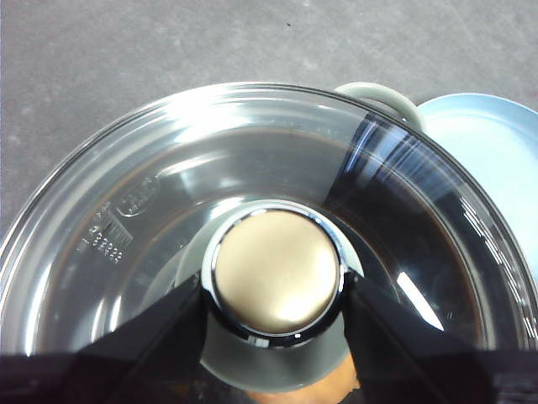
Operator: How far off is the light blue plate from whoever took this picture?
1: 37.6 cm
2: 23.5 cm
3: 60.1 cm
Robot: 1
